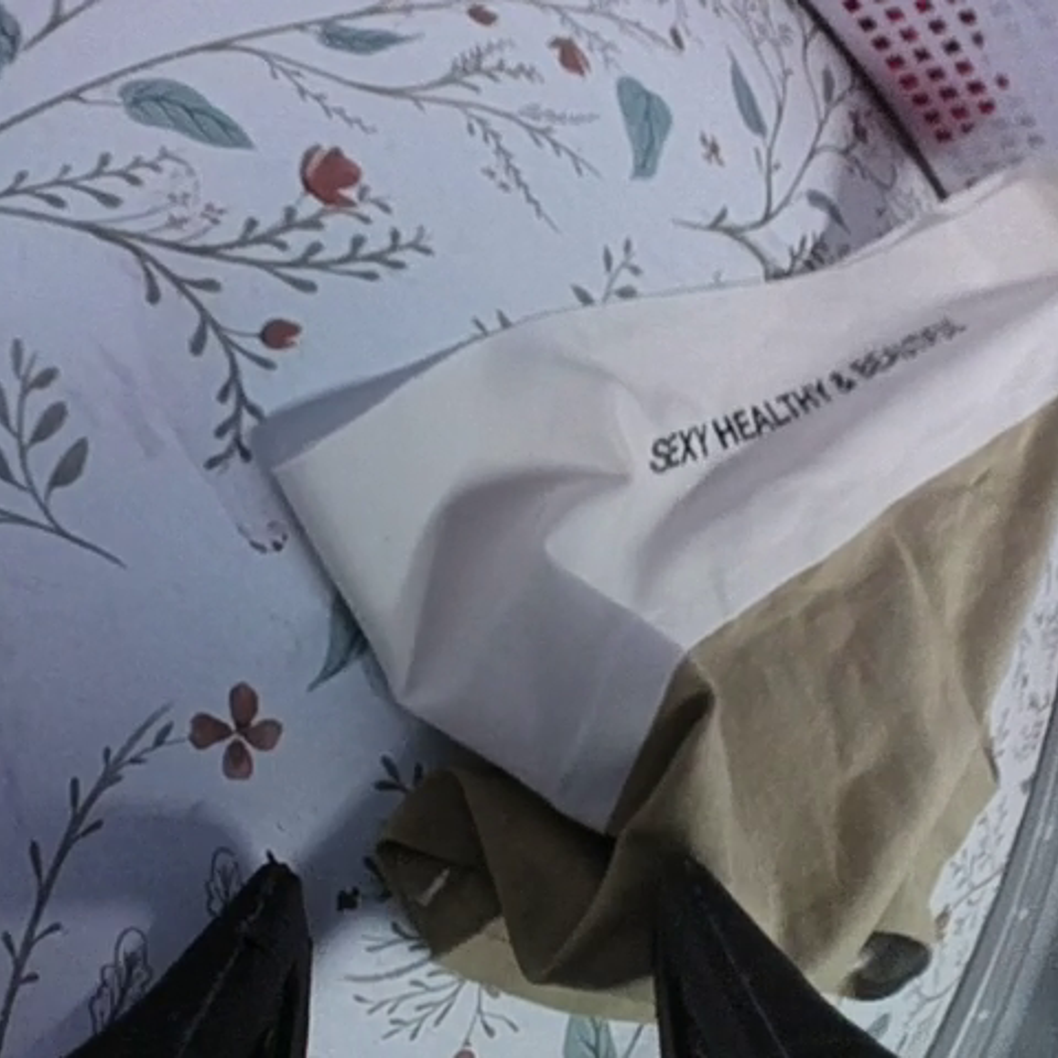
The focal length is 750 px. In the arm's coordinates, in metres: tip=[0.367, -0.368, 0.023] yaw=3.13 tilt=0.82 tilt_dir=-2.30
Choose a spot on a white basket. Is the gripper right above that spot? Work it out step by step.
White basket: at (992, 82)
Where the gripper would land: (454, 885)
Gap right in the image ≈ 0.216 m
Gap up in the image ≈ 0.235 m
Image right, in the arm's axes = (cos(yaw), sin(yaw)) = (cos(3.13), sin(3.13)) = (-1.000, 0.012)
Image up, in the arm's axes = (-sin(yaw), cos(yaw)) = (-0.012, -1.000)
Move = gap right * image right + gap up * image up = 0.216 * (-1.000, 0.012) + 0.235 * (-0.012, -1.000) = (-0.219, -0.232) m
Target = tip + move = (0.367, -0.368) + (-0.219, -0.232) = (0.148, -0.600) m
Length of the move = sqrt((-0.219)^2 + (-0.232)^2) = 0.319 m
Lined up (within 0.02 m)? 0.319 >= 0.02, so no
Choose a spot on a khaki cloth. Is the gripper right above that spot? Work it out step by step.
Khaki cloth: at (816, 761)
Where the gripper would land: (454, 885)
Gap right in the image ≈ 0.073 m
Gap up in the image ≈ 0.009 m
Image right, in the arm's axes = (cos(yaw), sin(yaw)) = (cos(3.13), sin(3.13)) = (-1.000, 0.012)
Image up, in the arm's axes = (-sin(yaw), cos(yaw)) = (-0.012, -1.000)
Move = gap right * image right + gap up * image up = 0.073 * (-1.000, 0.012) + 0.009 * (-0.012, -1.000) = (-0.073, -0.008) m
Target = tip + move = (0.367, -0.368) + (-0.073, -0.008) = (0.294, -0.376) m
Length of the move = sqrt((-0.073)^2 + (-0.008)^2) = 0.073 m
Lined up (within 0.02 m)? 0.073 >= 0.02, so no
